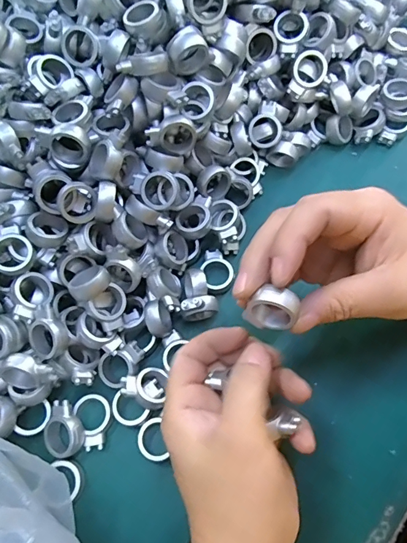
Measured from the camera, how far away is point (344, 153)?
344mm

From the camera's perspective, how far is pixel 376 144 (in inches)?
13.56

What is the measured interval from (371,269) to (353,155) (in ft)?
0.567

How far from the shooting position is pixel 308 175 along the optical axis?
0.343 metres

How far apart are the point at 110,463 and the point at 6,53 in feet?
0.925

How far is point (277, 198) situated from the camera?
33.7 cm

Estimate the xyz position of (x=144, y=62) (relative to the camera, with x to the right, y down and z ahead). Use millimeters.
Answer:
(-38, -134, 259)

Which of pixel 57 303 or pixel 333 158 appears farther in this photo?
pixel 333 158

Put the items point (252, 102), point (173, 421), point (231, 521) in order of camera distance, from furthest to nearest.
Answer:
point (252, 102), point (173, 421), point (231, 521)

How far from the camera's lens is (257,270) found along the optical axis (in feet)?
0.648

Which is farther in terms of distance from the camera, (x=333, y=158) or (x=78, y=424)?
(x=333, y=158)

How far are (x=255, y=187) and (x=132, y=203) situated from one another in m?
0.110

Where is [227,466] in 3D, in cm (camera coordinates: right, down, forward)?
(1.1, 8.9, 18.4)

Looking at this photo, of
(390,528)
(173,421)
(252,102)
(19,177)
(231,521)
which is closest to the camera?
(231,521)

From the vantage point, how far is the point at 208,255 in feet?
1.008

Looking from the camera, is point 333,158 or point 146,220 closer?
point 146,220

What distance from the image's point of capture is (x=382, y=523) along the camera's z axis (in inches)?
9.36

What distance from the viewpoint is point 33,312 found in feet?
0.841

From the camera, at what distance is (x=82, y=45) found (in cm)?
29.3

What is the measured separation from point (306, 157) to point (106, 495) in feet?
0.964

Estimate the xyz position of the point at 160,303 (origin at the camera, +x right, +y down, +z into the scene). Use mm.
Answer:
(-29, 22, 275)

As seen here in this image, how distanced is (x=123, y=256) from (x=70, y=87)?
4.70 inches

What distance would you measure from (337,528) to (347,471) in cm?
3.2
